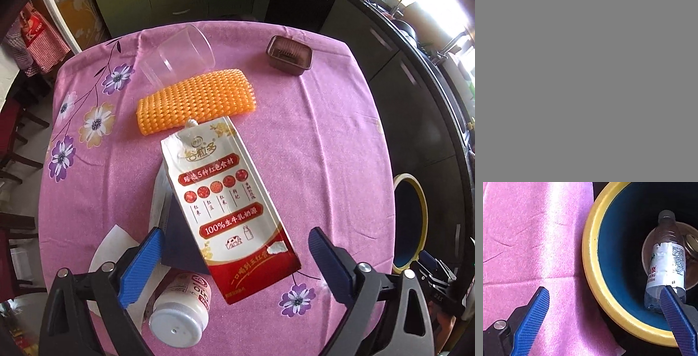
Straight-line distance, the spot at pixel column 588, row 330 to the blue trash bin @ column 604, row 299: 0.057 m.
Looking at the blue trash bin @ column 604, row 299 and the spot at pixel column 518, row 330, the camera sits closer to the spot at pixel column 518, row 330.
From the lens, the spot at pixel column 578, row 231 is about 0.213 m away.
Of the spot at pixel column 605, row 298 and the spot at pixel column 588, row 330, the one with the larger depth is the spot at pixel column 588, row 330.
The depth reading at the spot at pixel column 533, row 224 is 0.186 m.
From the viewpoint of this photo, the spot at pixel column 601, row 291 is 0.190 m away.
